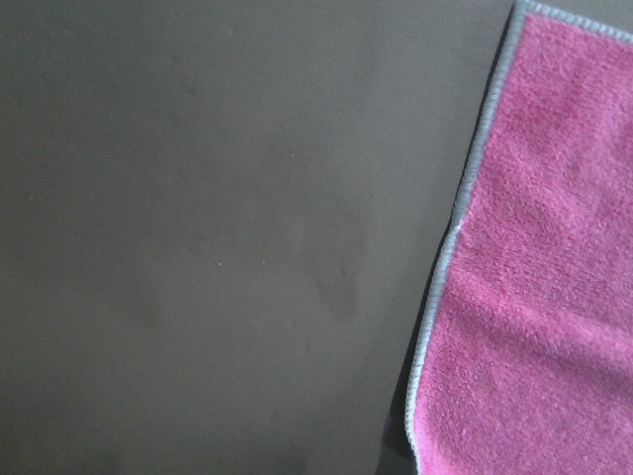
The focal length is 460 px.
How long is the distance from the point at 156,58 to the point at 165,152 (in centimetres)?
4.2

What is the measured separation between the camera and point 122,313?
21.8cm

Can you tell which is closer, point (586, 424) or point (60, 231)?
point (60, 231)

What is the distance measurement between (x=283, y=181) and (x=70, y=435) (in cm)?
16.0

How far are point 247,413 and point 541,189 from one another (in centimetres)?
18.1

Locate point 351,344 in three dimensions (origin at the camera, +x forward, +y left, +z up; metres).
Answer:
(0.227, -0.017, -0.052)

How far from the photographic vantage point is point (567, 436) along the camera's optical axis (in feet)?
0.777

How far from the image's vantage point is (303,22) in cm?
21.0

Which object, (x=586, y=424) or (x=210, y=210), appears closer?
(x=210, y=210)

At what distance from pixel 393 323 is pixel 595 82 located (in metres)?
0.153

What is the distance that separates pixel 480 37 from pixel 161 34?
14.7cm

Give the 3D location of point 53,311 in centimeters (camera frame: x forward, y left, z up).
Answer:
(21.5, 12.3, -3.3)

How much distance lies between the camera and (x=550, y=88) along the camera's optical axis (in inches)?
8.71

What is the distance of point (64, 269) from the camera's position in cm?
21.4

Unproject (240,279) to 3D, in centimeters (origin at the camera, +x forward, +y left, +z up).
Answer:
(22.0, 3.6, -1.9)

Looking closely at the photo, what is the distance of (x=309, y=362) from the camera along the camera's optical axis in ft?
0.743

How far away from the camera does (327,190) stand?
0.219m

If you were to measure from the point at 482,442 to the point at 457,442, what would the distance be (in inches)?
0.51

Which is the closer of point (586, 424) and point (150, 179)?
point (150, 179)

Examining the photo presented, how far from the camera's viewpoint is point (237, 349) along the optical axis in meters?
0.223

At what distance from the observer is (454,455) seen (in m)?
0.234
